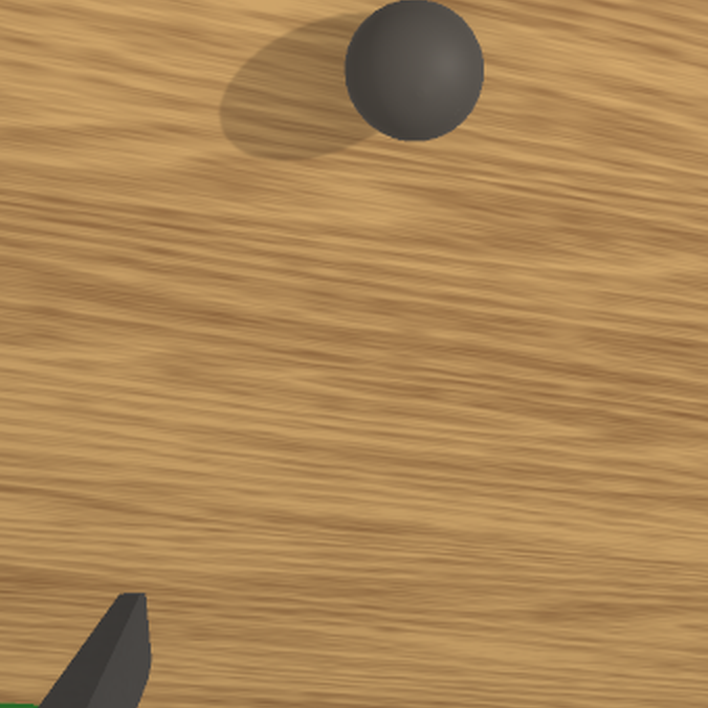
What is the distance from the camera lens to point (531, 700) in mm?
460

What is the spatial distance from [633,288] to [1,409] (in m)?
0.226

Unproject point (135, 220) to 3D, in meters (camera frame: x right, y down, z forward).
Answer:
(-0.070, -0.043, 0.322)

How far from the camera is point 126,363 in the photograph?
1.153ft

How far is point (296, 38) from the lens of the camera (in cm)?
29.0

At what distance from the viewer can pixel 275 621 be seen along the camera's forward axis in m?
0.424

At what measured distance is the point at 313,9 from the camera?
285mm

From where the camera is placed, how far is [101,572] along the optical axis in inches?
15.93

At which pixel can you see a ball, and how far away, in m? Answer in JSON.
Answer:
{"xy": [413, 70], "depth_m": 0.257}

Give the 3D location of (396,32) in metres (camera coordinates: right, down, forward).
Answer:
(0.011, -0.086, 0.258)

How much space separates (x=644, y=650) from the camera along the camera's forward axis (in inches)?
17.52

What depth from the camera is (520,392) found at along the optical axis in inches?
14.35
